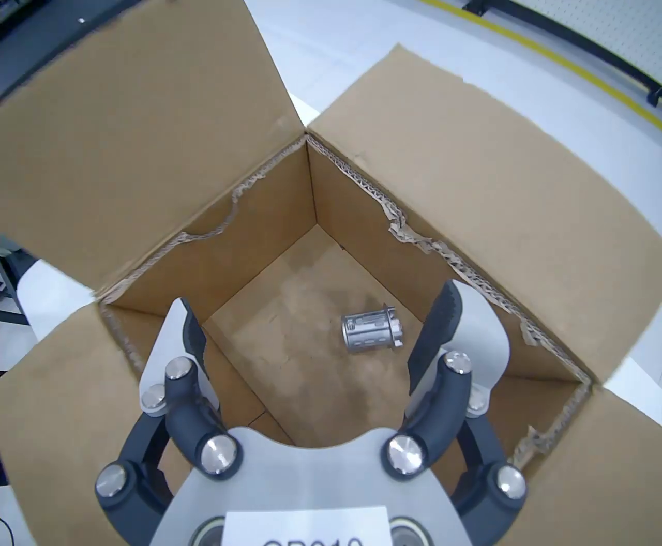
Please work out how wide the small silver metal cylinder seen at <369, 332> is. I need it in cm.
4.2 cm

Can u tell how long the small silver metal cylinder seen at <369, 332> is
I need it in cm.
6.9 cm

